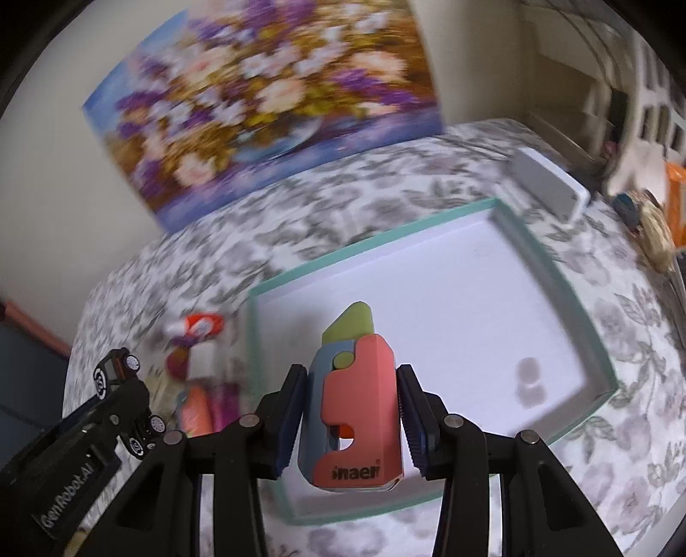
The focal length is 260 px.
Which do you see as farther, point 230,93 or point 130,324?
point 130,324

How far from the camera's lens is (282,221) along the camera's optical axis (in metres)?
0.36

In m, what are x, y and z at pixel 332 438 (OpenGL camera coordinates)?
(-0.006, -0.052, -0.091)

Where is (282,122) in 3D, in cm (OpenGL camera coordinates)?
(-10.5, 28.8, -34.2)

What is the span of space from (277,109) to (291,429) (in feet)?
1.42

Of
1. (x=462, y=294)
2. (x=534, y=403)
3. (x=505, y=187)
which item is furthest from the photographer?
(x=505, y=187)

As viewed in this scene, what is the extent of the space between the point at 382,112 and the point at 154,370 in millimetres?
528

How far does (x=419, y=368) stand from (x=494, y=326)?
0.254ft

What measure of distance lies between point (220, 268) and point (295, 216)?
13.2cm

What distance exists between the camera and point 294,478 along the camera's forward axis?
0.19m

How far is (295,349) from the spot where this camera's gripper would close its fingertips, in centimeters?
13.3

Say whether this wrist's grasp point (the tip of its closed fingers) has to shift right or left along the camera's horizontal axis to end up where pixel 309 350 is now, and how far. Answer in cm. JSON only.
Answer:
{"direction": "left", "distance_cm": 3.7}

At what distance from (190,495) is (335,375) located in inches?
2.95

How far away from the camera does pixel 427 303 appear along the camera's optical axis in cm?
23.6

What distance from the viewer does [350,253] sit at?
0.858 feet

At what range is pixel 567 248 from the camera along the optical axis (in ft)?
0.71

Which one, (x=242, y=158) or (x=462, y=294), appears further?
(x=242, y=158)

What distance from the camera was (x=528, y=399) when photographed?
0.553ft

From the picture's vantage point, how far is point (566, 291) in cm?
17.7

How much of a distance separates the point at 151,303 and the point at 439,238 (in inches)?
18.56

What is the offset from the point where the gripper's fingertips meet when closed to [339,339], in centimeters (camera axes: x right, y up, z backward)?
(-0.5, 1.8, -0.4)

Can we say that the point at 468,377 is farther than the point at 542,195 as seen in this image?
No

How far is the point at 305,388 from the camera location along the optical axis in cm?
11.1

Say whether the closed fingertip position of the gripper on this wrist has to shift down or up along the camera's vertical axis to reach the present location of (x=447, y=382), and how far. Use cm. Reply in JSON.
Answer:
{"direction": "down", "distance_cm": 2.9}

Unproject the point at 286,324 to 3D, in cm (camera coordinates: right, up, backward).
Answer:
(-6.4, -2.4, -26.7)

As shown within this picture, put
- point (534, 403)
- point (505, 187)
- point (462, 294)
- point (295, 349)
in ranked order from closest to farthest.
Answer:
point (534, 403) → point (462, 294) → point (295, 349) → point (505, 187)

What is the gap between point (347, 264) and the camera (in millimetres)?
272
